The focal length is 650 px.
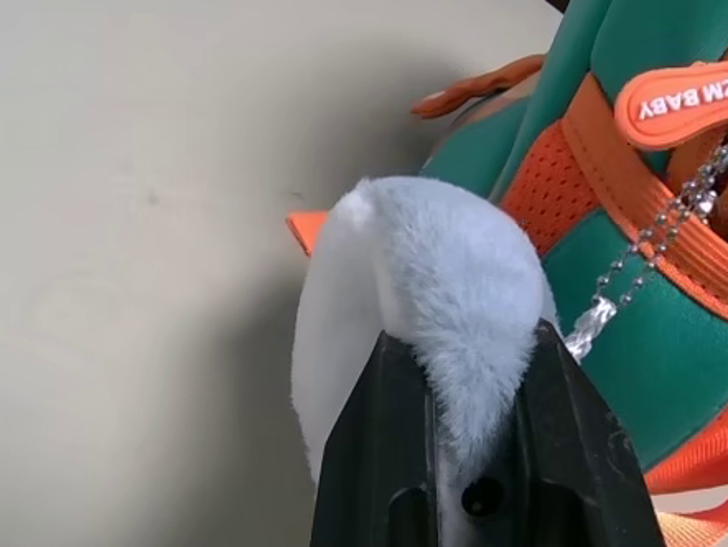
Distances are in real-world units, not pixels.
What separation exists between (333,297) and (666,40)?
0.093 meters

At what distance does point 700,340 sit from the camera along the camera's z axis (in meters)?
0.143

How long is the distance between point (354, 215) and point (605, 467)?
6.7 centimetres

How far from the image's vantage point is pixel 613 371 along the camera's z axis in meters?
0.149

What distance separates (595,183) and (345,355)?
0.074 m

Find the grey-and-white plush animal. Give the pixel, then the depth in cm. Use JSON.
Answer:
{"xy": [417, 295], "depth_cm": 10.5}

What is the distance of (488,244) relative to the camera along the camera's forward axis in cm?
11.5

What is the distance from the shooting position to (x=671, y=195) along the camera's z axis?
0.140m

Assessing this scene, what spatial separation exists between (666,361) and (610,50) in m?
0.075

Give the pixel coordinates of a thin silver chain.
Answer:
(666, 229)

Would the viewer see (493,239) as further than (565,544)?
Yes

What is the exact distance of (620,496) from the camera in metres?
0.075

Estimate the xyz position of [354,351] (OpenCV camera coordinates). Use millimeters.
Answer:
(-2, 15, 122)

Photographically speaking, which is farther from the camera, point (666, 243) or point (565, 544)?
point (666, 243)

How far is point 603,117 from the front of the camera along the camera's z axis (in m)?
0.151

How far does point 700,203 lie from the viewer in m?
0.139

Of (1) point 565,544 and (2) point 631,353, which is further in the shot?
(2) point 631,353

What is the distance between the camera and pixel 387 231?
116 millimetres

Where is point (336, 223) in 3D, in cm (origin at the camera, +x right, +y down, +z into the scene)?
(-0.5, -1.0, 13.1)
